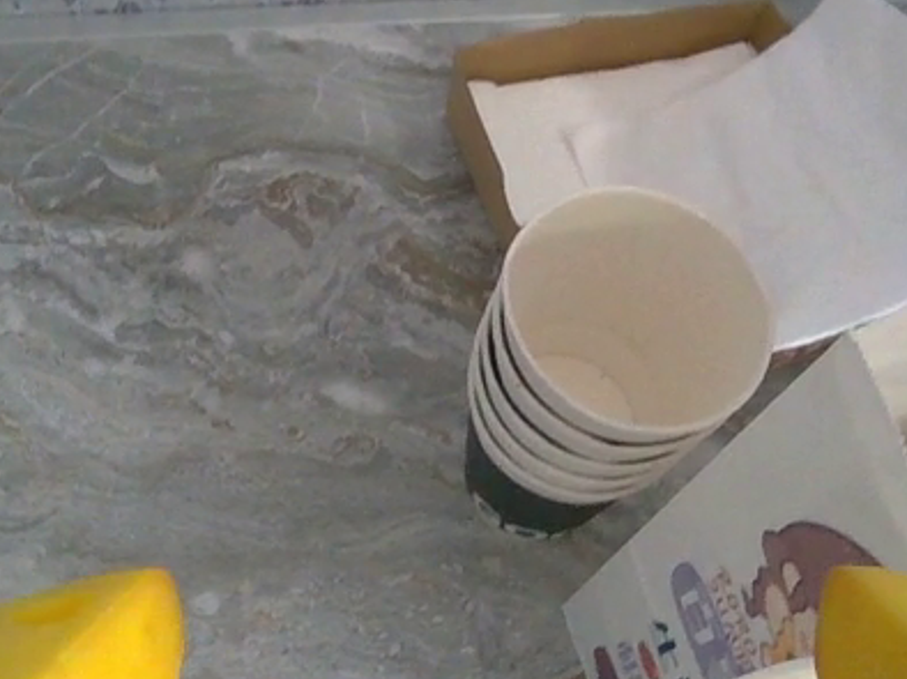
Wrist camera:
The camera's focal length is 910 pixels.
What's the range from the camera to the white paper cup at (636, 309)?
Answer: 33.2 cm
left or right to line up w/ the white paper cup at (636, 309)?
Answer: right
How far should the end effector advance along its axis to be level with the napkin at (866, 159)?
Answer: 37.6 cm
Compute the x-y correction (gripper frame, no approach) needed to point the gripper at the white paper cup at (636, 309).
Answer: right 5.1 cm; down 8.0 cm
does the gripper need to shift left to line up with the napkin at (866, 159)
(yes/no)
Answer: no
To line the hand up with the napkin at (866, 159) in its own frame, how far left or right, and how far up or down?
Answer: right 18.9 cm; down 7.0 cm
